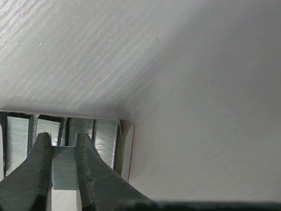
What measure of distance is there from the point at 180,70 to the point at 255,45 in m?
0.035

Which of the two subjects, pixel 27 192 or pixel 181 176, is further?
pixel 181 176

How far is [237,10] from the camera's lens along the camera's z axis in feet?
0.528

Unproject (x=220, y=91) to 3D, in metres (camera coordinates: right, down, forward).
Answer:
(0.038, -0.007, 0.173)

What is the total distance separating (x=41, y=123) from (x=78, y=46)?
0.044m

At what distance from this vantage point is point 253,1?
0.526ft

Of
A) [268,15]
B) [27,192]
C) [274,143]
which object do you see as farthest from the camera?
[274,143]

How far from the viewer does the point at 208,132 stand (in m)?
0.179

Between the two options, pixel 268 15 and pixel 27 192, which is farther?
pixel 268 15

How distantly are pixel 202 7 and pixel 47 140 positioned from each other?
9.3 centimetres

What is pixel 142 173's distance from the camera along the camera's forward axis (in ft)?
0.605

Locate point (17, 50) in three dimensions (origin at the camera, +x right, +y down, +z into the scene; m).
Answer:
(-0.062, -0.028, 0.158)

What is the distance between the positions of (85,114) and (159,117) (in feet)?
0.126

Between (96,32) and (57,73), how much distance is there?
2.9 centimetres

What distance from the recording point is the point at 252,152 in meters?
0.184

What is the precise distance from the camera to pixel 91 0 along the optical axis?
154 millimetres

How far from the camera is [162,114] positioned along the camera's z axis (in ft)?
0.572

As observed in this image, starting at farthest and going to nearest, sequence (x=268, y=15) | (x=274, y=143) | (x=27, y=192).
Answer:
(x=274, y=143), (x=268, y=15), (x=27, y=192)

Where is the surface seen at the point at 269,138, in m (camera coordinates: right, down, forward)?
(0.063, 0.016, 0.182)

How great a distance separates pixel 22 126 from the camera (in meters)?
0.162

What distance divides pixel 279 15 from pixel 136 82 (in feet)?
0.230

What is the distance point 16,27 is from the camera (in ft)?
0.506
